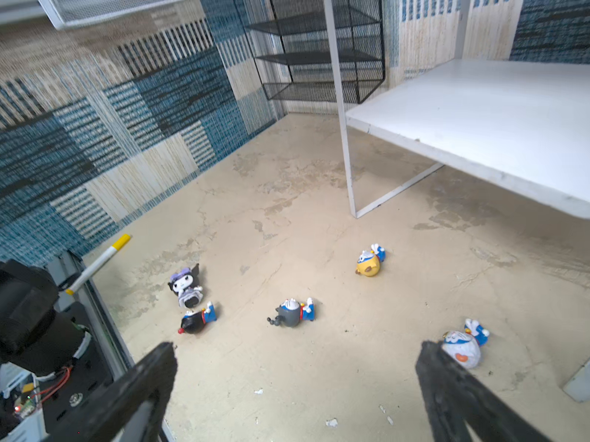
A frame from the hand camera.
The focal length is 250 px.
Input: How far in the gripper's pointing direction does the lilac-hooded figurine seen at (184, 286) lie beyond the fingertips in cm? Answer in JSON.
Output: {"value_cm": 22}
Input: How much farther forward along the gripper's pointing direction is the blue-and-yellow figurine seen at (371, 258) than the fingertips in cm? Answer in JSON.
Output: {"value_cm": 20}
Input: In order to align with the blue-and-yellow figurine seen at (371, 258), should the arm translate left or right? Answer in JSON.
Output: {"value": "right"}
